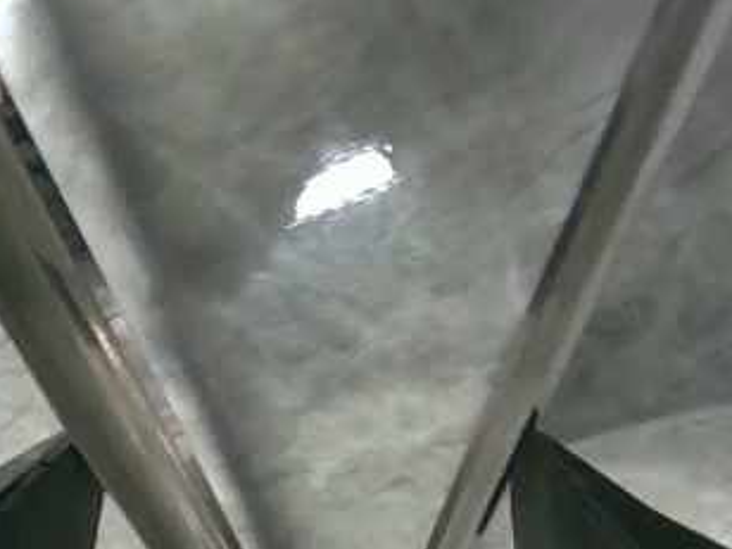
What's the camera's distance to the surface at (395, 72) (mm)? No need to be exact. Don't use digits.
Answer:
one hundred sixteen millimetres
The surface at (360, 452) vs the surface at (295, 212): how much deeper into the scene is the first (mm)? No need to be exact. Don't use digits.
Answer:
twenty-nine millimetres
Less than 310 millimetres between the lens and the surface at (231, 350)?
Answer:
yes
